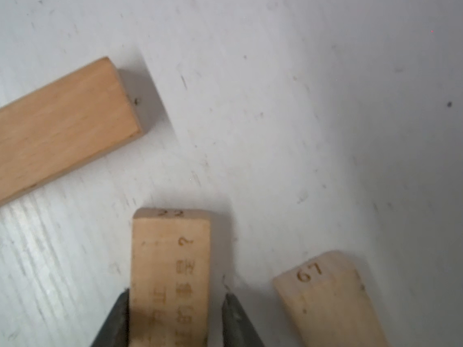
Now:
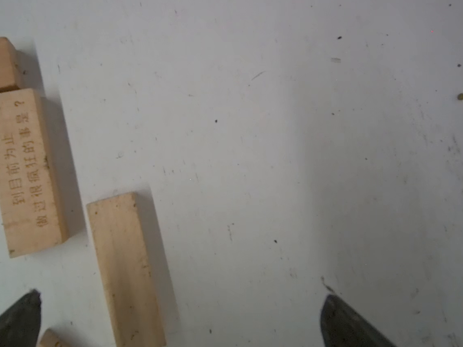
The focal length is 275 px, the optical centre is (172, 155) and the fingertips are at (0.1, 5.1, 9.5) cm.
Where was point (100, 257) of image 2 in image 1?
out of view
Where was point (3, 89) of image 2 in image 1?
[124, 143]
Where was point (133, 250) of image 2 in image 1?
out of view
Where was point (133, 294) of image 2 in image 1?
out of view
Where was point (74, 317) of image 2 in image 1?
out of view
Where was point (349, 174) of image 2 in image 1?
out of view
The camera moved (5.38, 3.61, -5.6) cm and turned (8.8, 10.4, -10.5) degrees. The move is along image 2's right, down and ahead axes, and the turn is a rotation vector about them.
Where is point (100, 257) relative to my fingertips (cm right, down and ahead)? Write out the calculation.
Match in image 1: out of view, so can't triangulate
Estimated depth: about 13.7 cm
Right of the camera: about -3.6 cm
Down from the camera: about 4.7 cm
Offset = (right, down, depth) - fingertips = (-3.6, 4.7, 13.7) - (0.1, 5.1, 9.5) = (-3.7, -0.4, 4.2) cm
Is that point where the fingertips would close? no
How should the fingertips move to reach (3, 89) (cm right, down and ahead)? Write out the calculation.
Match in image 1: (124, 143)
Lens distortion: small
Without the rotation = (124, 143) rotated by (-8.8, -10.4, 10.5) degrees = (69, 172)
Disparity in y = 172 - 89 = 83 px
Pixels from centre = 172 - 155 = 17 px
Depth = (focal length * move down - pixels from centre * move ahead) / disparity = (275 * 3.61 - 17 * (-5.6)) / 83 = (992.75 - (-95.2)) / 83 = 1087.95 / 83 = 13.1 cm
Right of the camera: about -8.1 cm
Down from the camera: about -2.9 cm
Offset = (right, down, depth) - fingertips = (-8.1, -2.9, 13.1) - (0.1, 5.1, 9.5) = (-8.2, -8.0, 3.6) cm
Is that point where the fingertips would close? no
